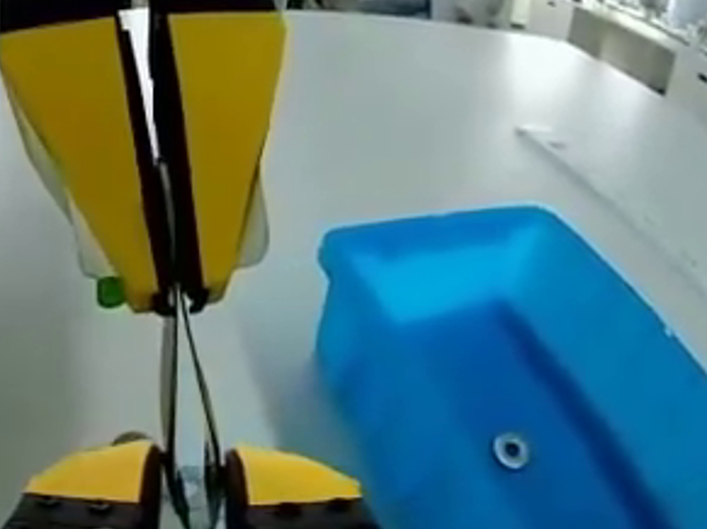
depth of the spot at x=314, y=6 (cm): 217
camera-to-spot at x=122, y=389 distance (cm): 17
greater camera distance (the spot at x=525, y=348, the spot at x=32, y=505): spot at x=525, y=348
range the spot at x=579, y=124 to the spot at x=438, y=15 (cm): 170
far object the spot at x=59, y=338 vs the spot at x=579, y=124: spot at x=579, y=124
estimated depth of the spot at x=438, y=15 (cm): 198
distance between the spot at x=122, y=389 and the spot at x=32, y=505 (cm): 10
